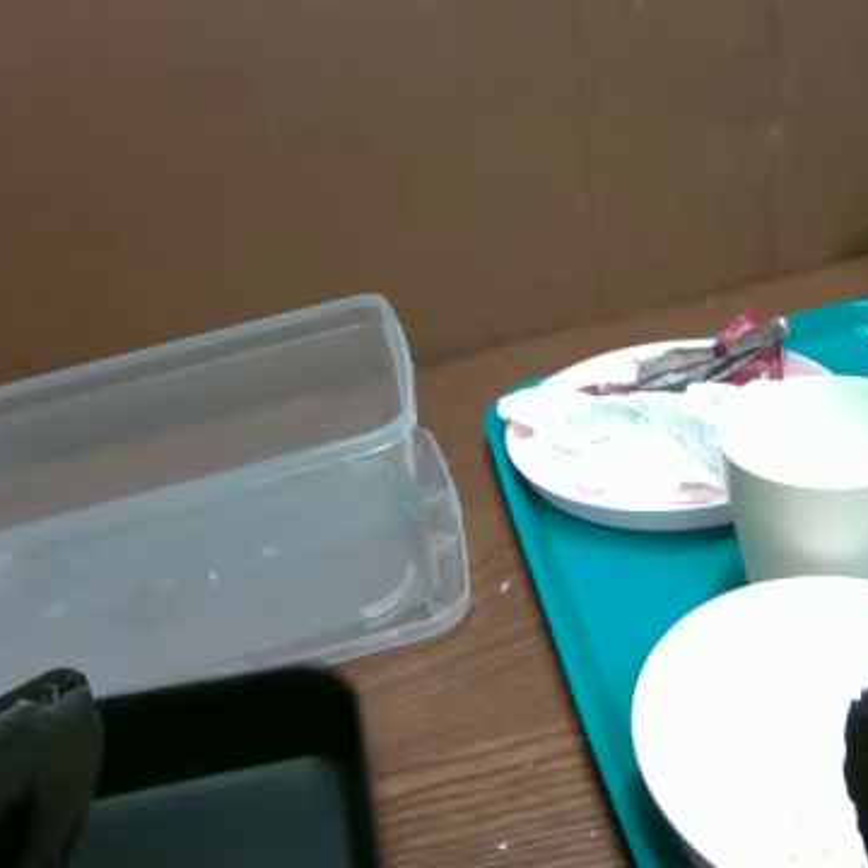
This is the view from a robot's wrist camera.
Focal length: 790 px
Q: Measured only along the gripper's pointing direction, how far away from the fingertips is the tub seen at <116, 522>?
A: 0.193 metres.
Q: What's the horizontal offset of the tub seen at <116, 522> from the tool tip in this view?
A: Left 0.143 metres.
